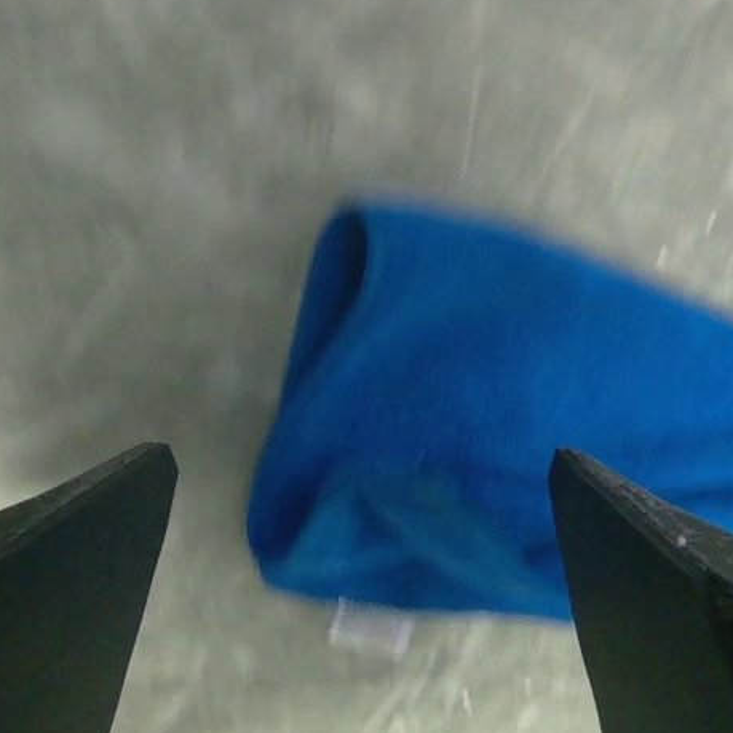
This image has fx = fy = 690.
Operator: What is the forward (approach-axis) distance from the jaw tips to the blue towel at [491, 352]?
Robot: Along the gripper's pointing direction, the blue towel at [491, 352] lies ahead of the fingertips by 56 millimetres.
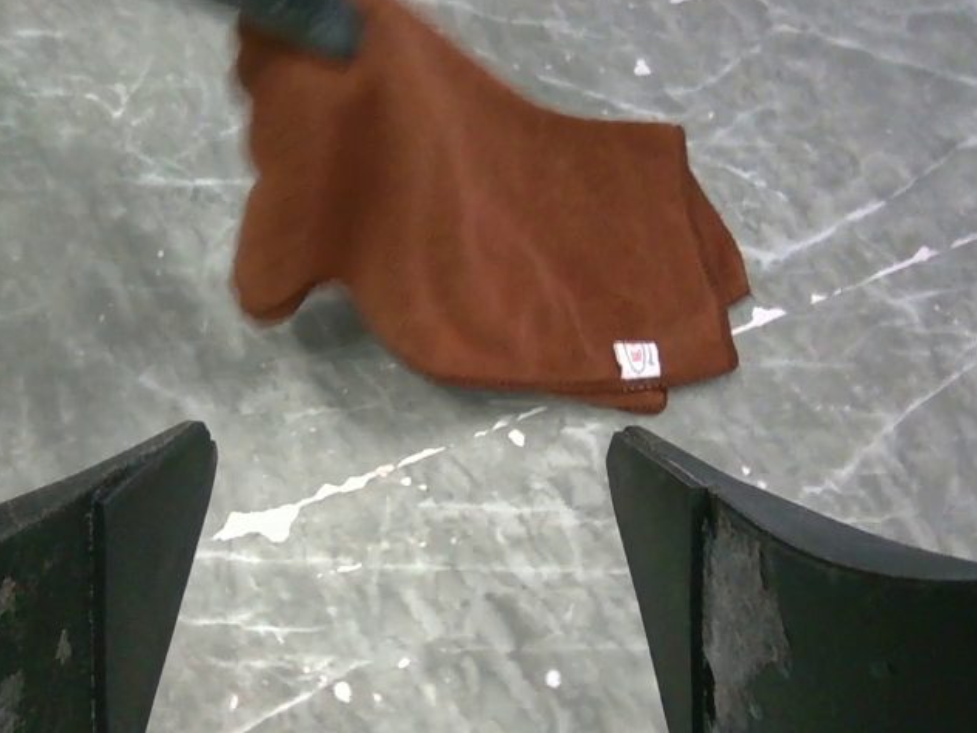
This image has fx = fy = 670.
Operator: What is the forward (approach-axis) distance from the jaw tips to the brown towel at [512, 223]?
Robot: Along the gripper's pointing direction, the brown towel at [512, 223] lies ahead of the fingertips by 207 millimetres.
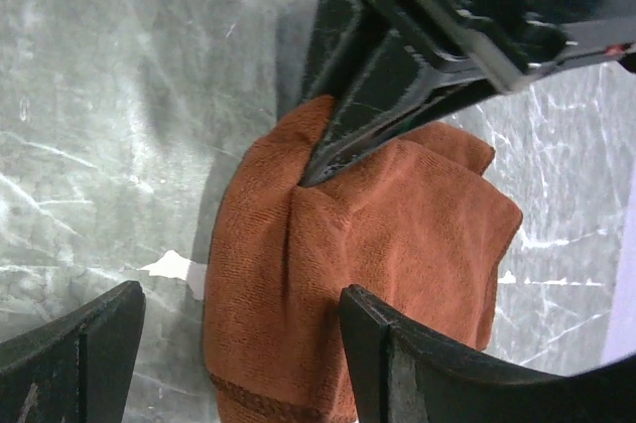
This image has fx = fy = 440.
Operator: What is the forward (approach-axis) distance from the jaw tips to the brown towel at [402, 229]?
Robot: Along the gripper's pointing direction, the brown towel at [402, 229] lies ahead of the fingertips by 75 millimetres.
